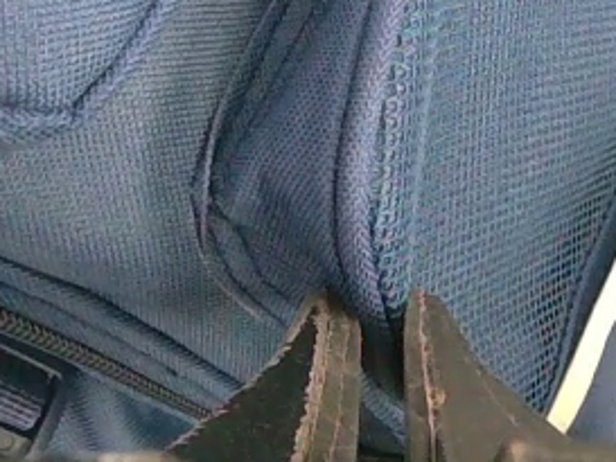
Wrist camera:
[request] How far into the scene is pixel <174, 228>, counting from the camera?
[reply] about 5.9 inches
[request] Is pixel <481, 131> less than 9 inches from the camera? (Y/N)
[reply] Y
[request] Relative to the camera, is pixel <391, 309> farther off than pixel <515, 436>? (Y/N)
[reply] Y
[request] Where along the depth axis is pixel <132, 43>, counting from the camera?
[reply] about 5.4 inches
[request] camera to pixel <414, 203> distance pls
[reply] about 5.6 inches
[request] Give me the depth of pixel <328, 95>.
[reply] about 5.5 inches
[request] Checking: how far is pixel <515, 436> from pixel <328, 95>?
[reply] about 2.8 inches
